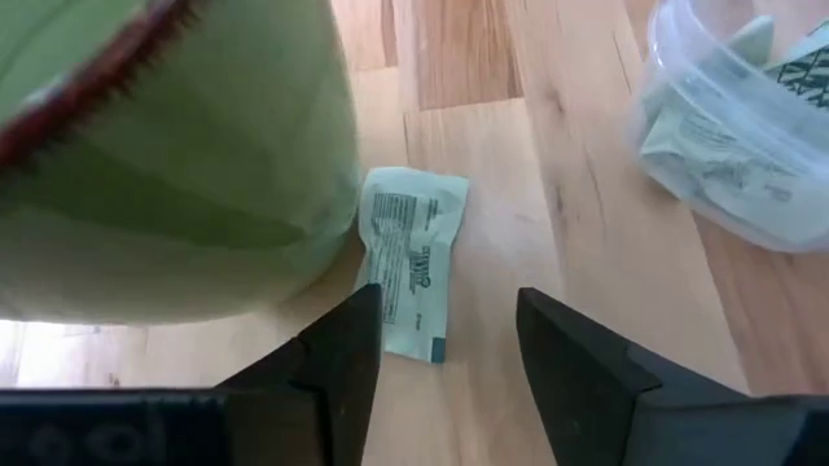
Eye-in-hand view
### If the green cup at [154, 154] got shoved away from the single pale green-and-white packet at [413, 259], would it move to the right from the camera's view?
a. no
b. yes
a.

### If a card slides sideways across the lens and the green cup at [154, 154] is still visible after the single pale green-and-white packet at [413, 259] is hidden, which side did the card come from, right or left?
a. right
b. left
a.

